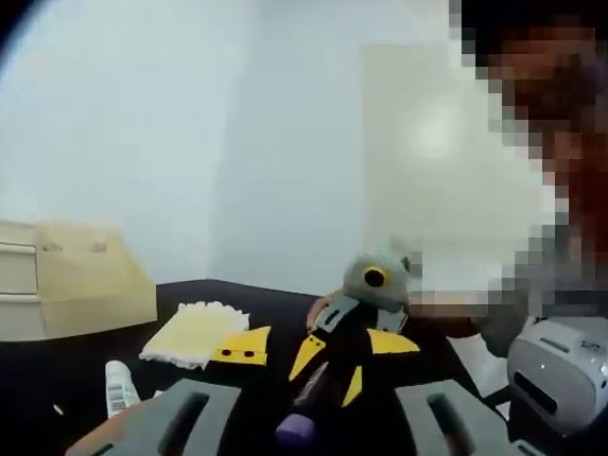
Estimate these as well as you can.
[request] How much further from the lens than the surface at [325, 363] is the surface at [468, 235]?
[reply] 11.0 inches
[request] Please determine whether the surface at [407, 104] is closer to the camera than the surface at [388, 270]. Return a boolean.
[reply] false
[request] the depth at the surface at [238, 280]?
[reply] 27.6 inches
[request] camera to the surface at [297, 122] distance pls
[reply] 26.0 inches
